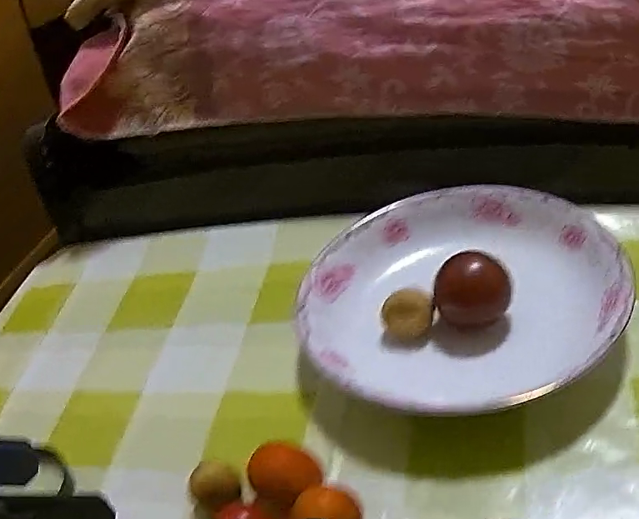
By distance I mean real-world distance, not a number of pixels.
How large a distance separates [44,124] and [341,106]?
256 mm

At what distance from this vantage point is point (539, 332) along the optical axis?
31.4 cm

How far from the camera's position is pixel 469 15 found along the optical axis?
376 millimetres

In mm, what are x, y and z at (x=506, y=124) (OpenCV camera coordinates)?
(122, -95, 399)

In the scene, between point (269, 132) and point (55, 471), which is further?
point (269, 132)

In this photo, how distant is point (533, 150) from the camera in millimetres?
391

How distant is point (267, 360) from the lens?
0.360 meters

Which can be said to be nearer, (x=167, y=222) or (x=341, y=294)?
(x=341, y=294)

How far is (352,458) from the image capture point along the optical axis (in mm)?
289

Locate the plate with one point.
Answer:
(538, 374)

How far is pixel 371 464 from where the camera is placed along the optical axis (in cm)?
28.3

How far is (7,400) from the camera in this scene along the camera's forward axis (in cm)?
38.6

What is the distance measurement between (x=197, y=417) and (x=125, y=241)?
0.733ft

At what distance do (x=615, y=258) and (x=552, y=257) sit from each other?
0.048m

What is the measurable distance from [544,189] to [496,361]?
0.153m

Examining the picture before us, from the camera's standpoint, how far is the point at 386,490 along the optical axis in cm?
26.8

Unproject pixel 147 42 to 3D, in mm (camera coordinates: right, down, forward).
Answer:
(-137, -174, 454)

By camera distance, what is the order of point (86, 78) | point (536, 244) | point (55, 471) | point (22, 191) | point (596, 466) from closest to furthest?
point (596, 466), point (55, 471), point (536, 244), point (86, 78), point (22, 191)
